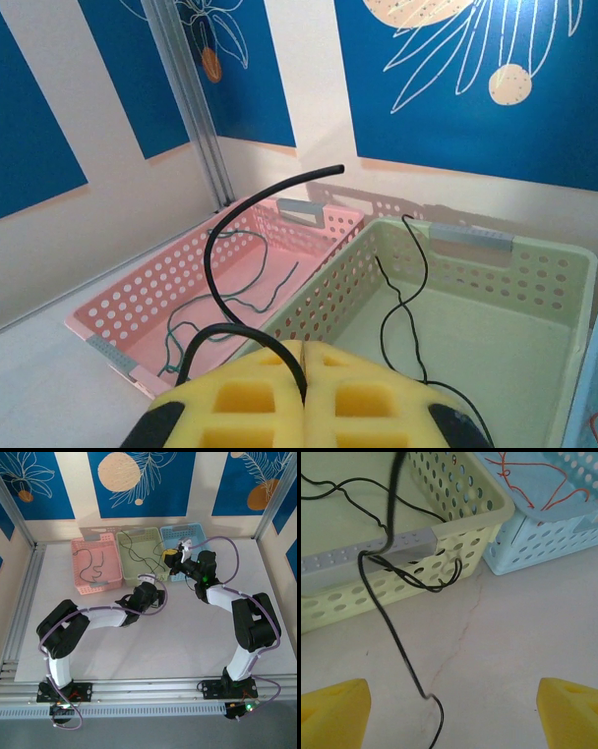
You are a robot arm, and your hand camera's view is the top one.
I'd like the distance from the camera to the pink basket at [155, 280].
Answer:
I'd estimate 47.6 cm.
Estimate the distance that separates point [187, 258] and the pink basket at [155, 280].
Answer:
Approximately 5.4 cm.
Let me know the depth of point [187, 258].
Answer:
51.1 cm or so.
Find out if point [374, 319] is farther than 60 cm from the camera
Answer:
No
